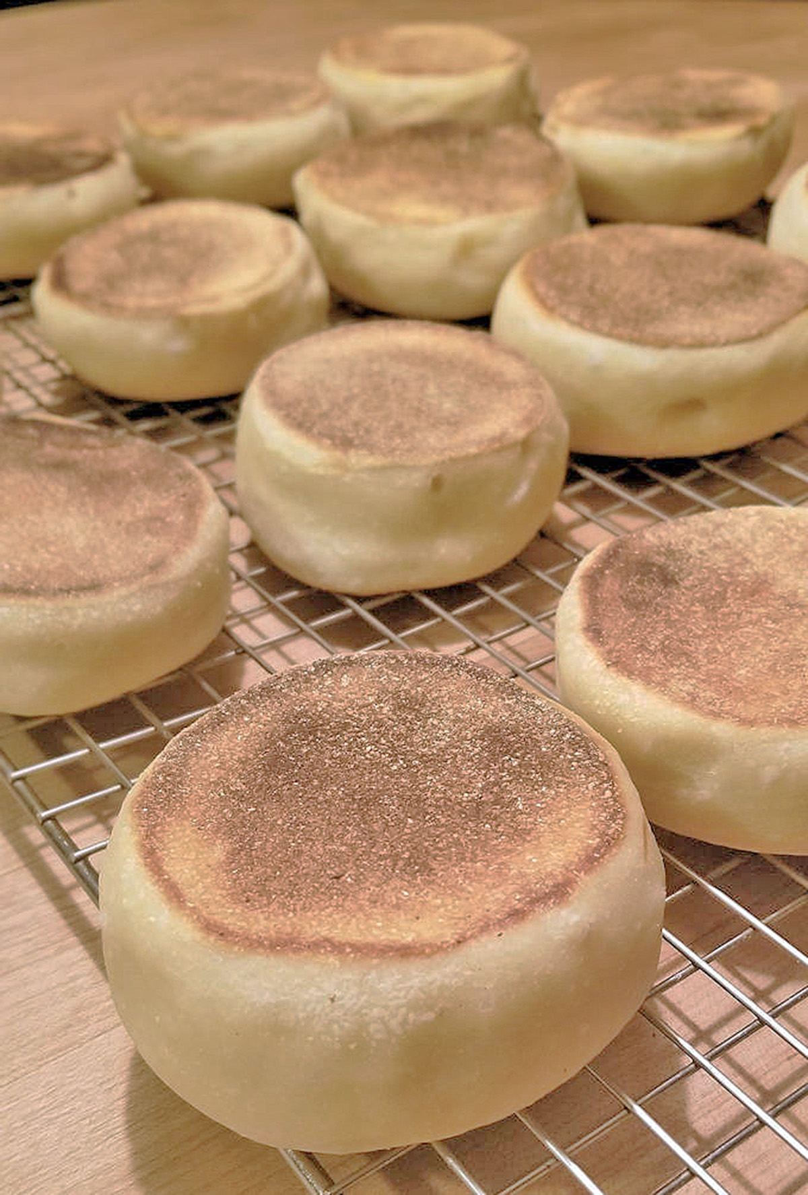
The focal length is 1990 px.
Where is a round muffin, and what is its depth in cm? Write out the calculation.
Pixel: (378, 905)
Endpoints: (106, 957), (655, 847)
Size in the image = √((655 − 106)² + (957 − 847)²) = 560 px
Physical size ≈ 8.9 cm
Distance = focal length × physical size / size in the image = 1990 × 8.9 / 560 = 31.6 cm
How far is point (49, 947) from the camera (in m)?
0.355
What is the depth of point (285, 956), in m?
0.303
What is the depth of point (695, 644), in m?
0.367
